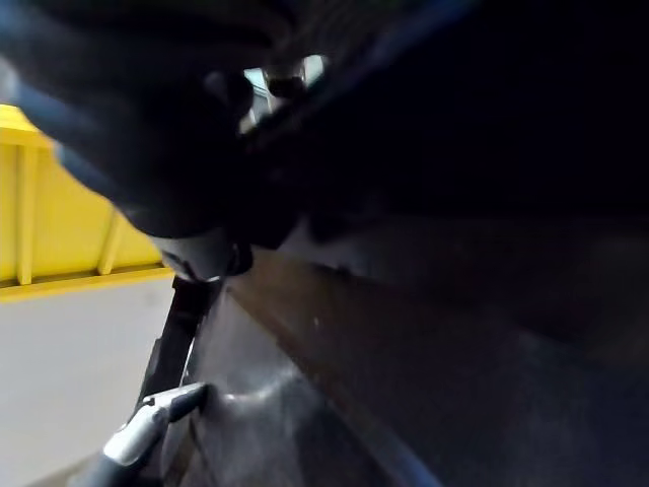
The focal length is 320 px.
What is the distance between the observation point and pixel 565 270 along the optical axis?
0.209ft

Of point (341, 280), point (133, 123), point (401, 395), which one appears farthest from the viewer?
point (341, 280)

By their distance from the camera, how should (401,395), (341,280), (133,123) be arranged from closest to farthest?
1. (133,123)
2. (401,395)
3. (341,280)

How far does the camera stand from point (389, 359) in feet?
0.286

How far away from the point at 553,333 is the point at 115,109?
3.60 inches

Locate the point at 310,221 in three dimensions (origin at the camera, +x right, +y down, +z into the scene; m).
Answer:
(0.000, -0.015, 0.129)

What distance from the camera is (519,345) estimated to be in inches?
2.53

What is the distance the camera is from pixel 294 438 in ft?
0.379

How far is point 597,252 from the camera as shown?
0.060 m

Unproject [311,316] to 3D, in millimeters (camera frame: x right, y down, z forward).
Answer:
(1, 22, 123)

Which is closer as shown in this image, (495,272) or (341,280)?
(495,272)

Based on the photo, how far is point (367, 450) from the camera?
0.302 ft

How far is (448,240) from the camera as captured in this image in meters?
0.084

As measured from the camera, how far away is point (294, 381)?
11.9cm

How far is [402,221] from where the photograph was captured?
98 millimetres

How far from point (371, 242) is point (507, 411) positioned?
0.191 ft

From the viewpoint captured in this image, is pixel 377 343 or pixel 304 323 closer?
pixel 377 343

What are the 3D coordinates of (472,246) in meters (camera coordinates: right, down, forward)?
(0.040, -0.003, 0.079)

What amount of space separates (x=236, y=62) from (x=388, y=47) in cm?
3.3

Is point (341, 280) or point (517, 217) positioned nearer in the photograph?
point (517, 217)

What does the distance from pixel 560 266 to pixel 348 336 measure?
5.9 cm

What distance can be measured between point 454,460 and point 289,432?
0.068 metres
